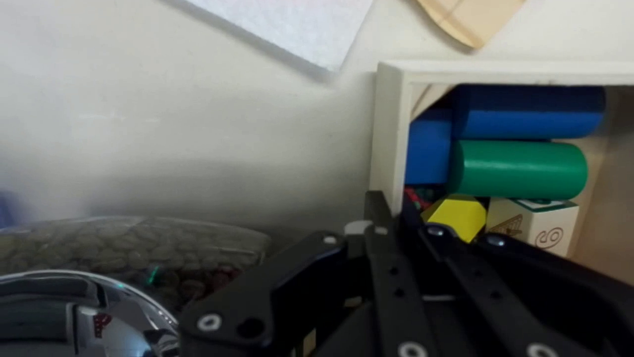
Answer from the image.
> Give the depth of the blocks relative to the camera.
0.167 meters.
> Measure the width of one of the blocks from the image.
0.027 meters.
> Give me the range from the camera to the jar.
0.158 meters.
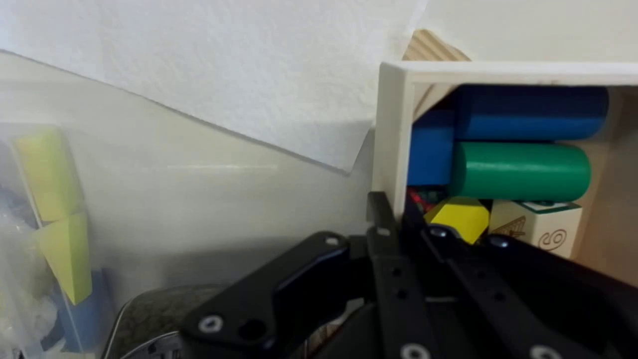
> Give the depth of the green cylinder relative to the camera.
0.167 meters.
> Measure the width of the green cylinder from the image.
0.027 meters.
